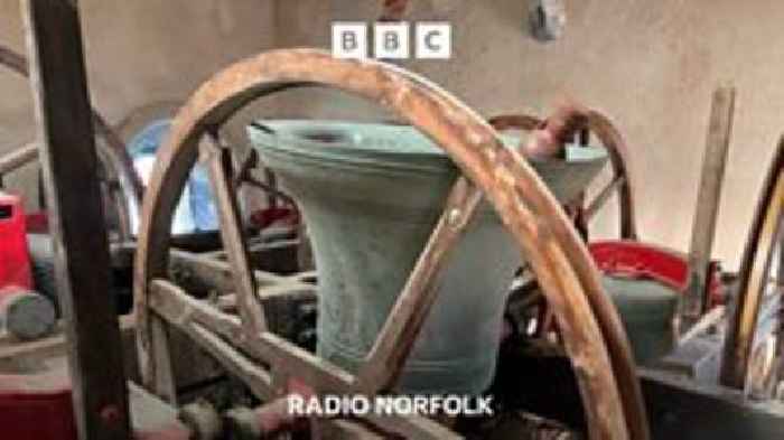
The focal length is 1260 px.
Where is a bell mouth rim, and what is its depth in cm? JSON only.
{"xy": [379, 146], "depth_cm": 390.3}
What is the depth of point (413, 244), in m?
3.533
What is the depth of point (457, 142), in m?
3.122
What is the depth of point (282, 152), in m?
3.597
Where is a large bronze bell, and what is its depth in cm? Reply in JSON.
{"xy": [386, 237], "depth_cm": 355.1}
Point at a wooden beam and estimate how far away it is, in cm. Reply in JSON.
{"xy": [708, 205], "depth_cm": 469.8}
